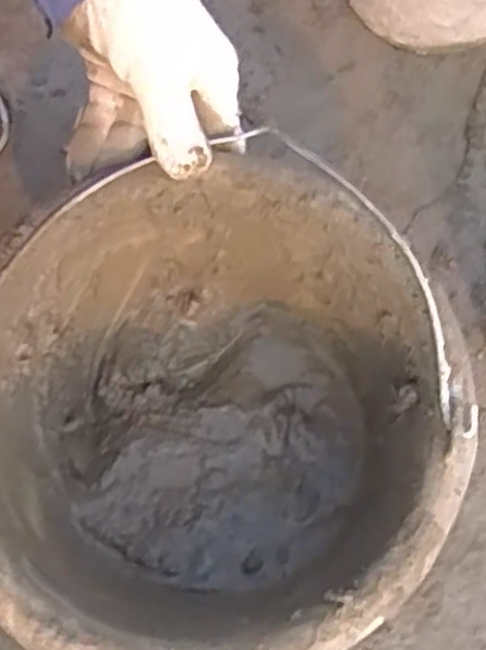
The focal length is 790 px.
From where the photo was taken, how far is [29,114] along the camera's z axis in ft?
2.12

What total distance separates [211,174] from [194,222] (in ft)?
0.12

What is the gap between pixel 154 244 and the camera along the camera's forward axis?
1.586 feet

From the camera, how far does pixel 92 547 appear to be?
46.2 centimetres

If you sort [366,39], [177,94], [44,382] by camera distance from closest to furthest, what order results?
1. [177,94]
2. [44,382]
3. [366,39]

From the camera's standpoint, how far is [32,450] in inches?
17.97

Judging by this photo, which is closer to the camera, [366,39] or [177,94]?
[177,94]

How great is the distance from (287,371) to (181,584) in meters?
0.14

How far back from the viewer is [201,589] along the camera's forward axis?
45.1 centimetres

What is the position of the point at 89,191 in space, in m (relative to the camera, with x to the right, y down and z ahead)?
(-0.083, -0.073, 0.428)

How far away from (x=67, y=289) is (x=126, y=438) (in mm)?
99

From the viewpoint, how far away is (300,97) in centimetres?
64.8

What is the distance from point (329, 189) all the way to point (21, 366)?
0.636 ft

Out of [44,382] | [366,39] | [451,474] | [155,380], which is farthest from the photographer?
[366,39]

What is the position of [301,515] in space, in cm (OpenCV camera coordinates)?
(3.4, 10.6, 47.1)

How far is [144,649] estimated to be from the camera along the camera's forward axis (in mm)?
363

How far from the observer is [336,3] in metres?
0.67

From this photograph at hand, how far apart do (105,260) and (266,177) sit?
0.365 feet

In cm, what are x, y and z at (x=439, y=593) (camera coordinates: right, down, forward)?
(12.3, 16.4, 51.4)

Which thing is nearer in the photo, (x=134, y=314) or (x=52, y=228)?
(x=52, y=228)

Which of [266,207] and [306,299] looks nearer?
[266,207]

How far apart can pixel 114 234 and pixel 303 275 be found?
0.12m

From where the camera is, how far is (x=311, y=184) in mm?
421
